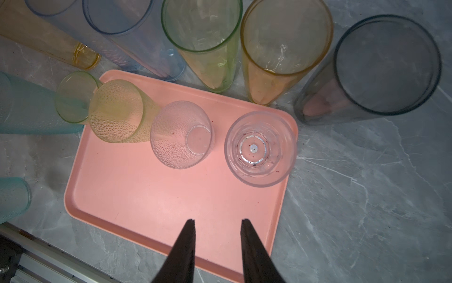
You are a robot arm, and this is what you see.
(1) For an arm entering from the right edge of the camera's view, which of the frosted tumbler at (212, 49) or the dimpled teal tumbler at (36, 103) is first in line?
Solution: the frosted tumbler
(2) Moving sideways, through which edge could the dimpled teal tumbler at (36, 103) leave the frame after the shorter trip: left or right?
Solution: left
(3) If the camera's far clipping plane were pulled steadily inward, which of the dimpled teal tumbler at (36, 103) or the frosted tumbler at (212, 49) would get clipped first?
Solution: the dimpled teal tumbler
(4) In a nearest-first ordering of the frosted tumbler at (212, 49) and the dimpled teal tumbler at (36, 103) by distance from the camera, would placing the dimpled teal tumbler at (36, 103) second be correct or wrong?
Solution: correct
